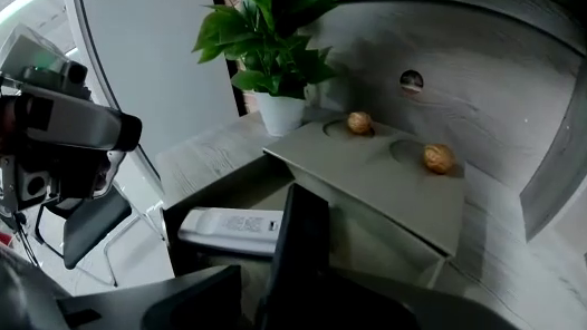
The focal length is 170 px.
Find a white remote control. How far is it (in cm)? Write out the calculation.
Pixel: (231, 229)
Edge pixels: (225, 252), (233, 208)
Size in the image = √((233 − 225)² + (252 − 208)²) = 45 px
Actual size ≈ 4.8 cm
Depth = focal length × actual size ÷ size in the image = 170 × 4.8 ÷ 45 = 18.1 cm
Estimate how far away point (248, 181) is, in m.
0.234
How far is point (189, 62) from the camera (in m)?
0.557
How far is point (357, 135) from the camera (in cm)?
22.6
